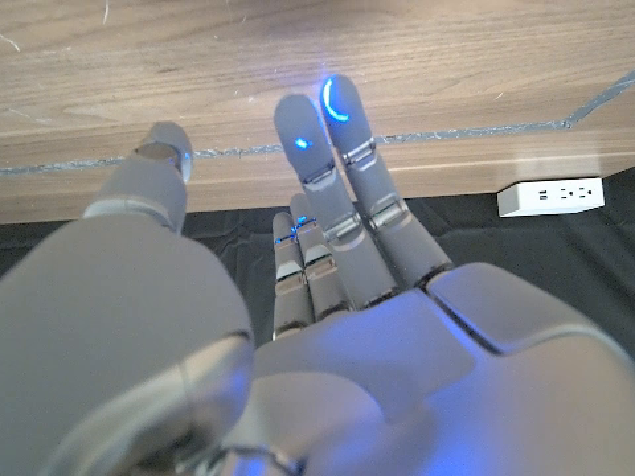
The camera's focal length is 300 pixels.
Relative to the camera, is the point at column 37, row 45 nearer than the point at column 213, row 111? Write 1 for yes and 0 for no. 1
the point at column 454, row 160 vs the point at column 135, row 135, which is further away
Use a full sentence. In terms of distance to the camera, between the point at column 454, row 160 and the point at column 135, row 135 the larger belongs to the point at column 454, row 160.
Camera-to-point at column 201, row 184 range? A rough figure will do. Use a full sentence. In this image, the depth of the point at column 201, row 184 is roughly 44cm.
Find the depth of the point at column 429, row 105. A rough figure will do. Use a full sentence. The camera sees the point at column 429, row 105 at a depth of 26cm.
